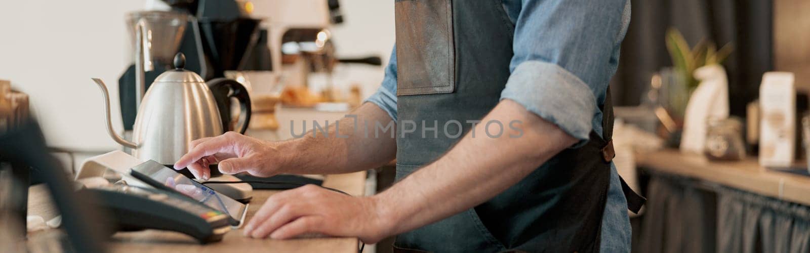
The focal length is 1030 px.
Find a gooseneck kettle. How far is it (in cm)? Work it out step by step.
Position in the image: (180, 113)
Opposite edges: (110, 135), (246, 91)
Span in the image = sqrt((246 - 110)**2 + (135 - 91)**2) = 143 px
Actual span ~ 26.0 cm
Distance = focal length * actual span / span in the image = 1030 * 26.0 / 143 = 187.3 cm
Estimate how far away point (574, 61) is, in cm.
147.7
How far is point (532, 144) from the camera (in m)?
1.475
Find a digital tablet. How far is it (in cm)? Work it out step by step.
Position in the image: (189, 189)
Opposite edges: (136, 165), (245, 214)
Span in the image = sqrt((245 - 136)**2 + (214 - 165)**2) = 120 px
Actual span ~ 18.6 cm
Distance = focal length * actual span / span in the image = 1030 * 18.6 / 120 = 159.7 cm
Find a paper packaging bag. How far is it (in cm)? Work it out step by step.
Position in the image: (777, 119)
Opposite edges: (777, 166), (778, 72)
Span in the image = sqrt((778 - 777)**2 + (166 - 72)**2) = 94 px
Actual span ~ 26.9 cm
Distance = focal length * actual span / span in the image = 1030 * 26.9 / 94 = 294.8 cm
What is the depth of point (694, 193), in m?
3.300
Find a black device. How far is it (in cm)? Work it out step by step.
Position in the image: (160, 212)
Opposite edges: (79, 192), (229, 228)
Span in the image = sqrt((229 - 79)**2 + (228 - 192)**2) = 154 px
Actual span ~ 21.3 cm
Distance = focal length * actual span / span in the image = 1030 * 21.3 / 154 = 142.5 cm
